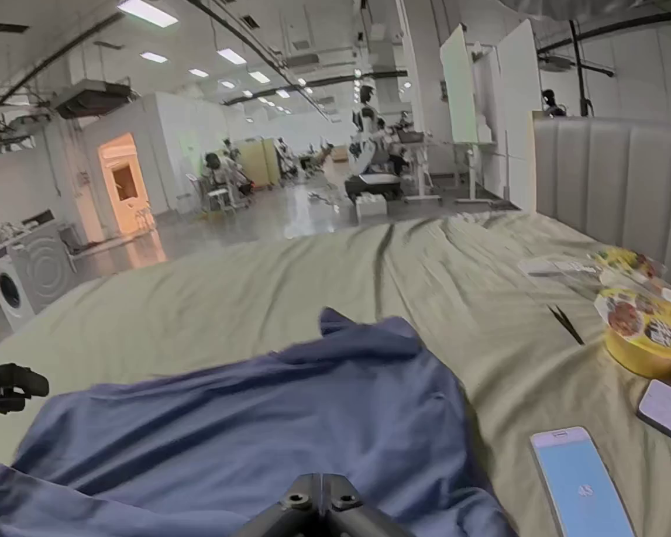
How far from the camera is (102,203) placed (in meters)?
6.649

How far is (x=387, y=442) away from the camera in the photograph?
0.295m

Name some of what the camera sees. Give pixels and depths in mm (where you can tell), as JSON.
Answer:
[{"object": "blue short-sleeved shirt", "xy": [233, 445], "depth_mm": 315}, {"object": "yellow round packet", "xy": [654, 337]}]

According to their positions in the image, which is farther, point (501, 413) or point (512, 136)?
point (512, 136)

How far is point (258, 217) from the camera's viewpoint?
4867mm

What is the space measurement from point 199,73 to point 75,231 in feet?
15.458

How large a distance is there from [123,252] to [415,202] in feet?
14.845

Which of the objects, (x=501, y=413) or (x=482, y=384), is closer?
(x=501, y=413)

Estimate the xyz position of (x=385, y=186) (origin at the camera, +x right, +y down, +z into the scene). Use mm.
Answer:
(629, -1047, 4128)

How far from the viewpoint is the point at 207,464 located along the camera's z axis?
291 mm

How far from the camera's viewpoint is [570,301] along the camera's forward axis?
50.2 centimetres

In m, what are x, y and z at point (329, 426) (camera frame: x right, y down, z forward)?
(-0.006, 0.170, 0.331)

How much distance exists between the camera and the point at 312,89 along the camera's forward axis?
729.0cm

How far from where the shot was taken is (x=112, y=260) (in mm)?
4529

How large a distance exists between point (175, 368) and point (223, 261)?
0.579m

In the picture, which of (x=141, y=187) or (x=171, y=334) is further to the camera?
(x=141, y=187)

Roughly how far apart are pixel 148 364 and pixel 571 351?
0.675 meters

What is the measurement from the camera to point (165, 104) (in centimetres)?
642.6
